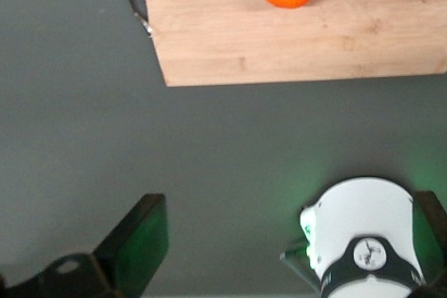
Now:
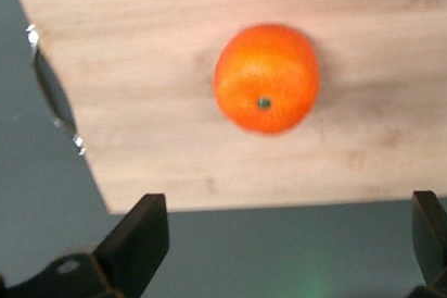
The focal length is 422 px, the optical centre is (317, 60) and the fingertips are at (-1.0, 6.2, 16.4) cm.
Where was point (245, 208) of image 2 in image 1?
[267, 82]
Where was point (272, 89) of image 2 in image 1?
out of view
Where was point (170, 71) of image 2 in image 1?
out of view
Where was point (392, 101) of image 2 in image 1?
out of view
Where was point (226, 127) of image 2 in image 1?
[255, 15]
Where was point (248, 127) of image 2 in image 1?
[274, 2]
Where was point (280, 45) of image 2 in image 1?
out of view
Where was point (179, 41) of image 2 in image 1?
out of view
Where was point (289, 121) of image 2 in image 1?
out of view
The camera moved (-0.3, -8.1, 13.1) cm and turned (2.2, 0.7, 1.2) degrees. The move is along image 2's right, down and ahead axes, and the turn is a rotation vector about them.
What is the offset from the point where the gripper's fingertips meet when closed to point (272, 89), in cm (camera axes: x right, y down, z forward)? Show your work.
In image 1: out of view, so can't triangulate
Depth by eye ≈ 25.0 cm
Right of the camera = (x − centre x) × depth / focal length = (272 − 317) × 25.0 / 422 = -2.7 cm
Down from the camera = (y − centre y) × depth / focal length = (89 − 60) × 25.0 / 422 = 1.7 cm
Offset = (right, down, depth) − fingertips = (-2.7, 1.7, 25.0) − (-1.0, 6.2, 16.4) = (-1.7, -4.5, 8.6) cm
Between the fingers? no
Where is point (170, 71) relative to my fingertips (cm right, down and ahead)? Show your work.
In image 1: out of view, so can't triangulate
Depth by eye ≈ 30.6 cm
Right of the camera = (x − centre x) × depth / focal length = (170 − 317) × 30.6 / 422 = -10.7 cm
Down from the camera = (y − centre y) × depth / focal length = (71 − 60) × 30.6 / 422 = 0.8 cm
Offset = (right, down, depth) − fingertips = (-10.7, 0.8, 30.6) − (-1.0, 6.2, 16.4) = (-9.7, -5.4, 14.2) cm
Between the fingers? no
